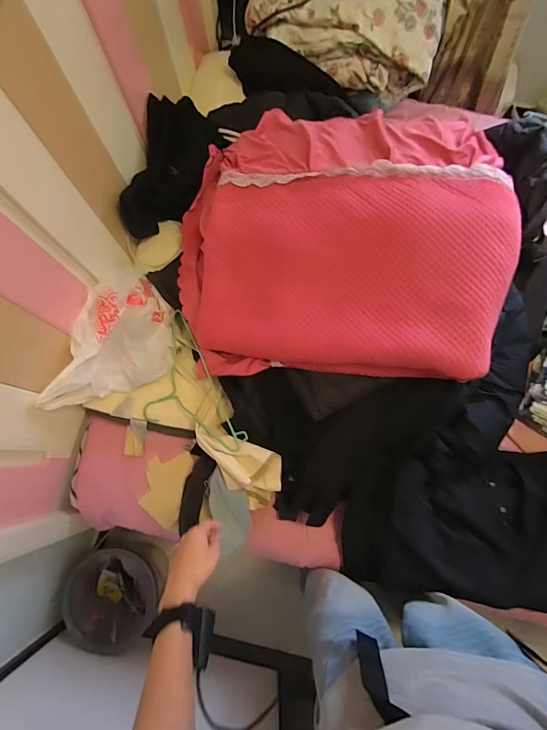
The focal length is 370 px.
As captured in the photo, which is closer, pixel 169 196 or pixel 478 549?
pixel 478 549

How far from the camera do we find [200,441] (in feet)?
2.84

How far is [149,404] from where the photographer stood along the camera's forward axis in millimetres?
954

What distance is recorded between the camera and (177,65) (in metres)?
1.09

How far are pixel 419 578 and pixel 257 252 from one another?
2.667 feet

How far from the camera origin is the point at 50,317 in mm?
837

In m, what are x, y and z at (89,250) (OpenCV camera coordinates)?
(-0.436, -0.272, 0.874)

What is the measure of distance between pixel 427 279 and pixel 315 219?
267mm

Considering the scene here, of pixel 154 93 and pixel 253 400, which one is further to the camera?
pixel 154 93

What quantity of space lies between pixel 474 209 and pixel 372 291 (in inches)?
10.31

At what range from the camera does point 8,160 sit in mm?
595

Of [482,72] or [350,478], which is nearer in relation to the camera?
[350,478]

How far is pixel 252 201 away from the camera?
2.749 ft

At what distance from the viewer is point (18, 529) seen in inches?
32.15

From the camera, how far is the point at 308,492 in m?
0.90

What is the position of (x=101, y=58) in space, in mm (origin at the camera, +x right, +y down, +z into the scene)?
(-358, -639, 769)

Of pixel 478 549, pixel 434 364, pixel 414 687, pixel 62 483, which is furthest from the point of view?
pixel 62 483

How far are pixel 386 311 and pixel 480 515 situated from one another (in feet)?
1.74

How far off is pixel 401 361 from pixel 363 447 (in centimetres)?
24.2

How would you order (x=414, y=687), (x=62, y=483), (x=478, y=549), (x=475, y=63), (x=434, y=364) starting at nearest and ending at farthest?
1. (x=414, y=687)
2. (x=434, y=364)
3. (x=478, y=549)
4. (x=62, y=483)
5. (x=475, y=63)

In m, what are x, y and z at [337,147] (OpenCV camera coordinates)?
(0.150, -0.511, 0.868)

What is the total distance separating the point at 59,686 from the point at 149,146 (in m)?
1.38

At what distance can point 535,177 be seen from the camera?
885mm
